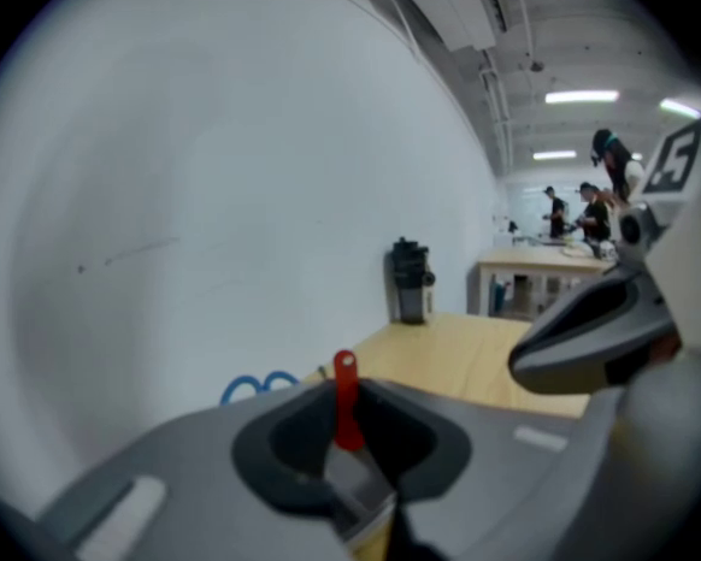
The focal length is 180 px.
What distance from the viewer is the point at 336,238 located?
0.317 m

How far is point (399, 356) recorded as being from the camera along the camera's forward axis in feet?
0.993

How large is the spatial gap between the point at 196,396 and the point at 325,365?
0.208 metres

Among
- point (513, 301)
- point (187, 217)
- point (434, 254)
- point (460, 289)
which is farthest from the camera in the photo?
point (513, 301)

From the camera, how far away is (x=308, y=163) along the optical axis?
0.880 ft

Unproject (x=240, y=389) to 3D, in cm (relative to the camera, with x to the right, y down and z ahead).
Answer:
(-15.3, 15.1, 20.4)

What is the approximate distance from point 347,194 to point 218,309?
0.947ft

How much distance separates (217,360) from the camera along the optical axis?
186 mm

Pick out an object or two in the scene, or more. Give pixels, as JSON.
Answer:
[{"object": "blue scissors", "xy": [259, 385]}]

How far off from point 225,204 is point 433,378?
369 mm

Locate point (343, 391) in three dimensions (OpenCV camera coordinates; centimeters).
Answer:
(-0.4, 6.7, 9.8)

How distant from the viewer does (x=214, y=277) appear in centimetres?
18.7

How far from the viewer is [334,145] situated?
0.301m

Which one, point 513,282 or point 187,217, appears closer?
point 187,217

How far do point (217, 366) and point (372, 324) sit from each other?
30.4 cm

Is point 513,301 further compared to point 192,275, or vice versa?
point 513,301

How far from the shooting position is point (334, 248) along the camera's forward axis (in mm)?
314

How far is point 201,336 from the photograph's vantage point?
0.175 metres
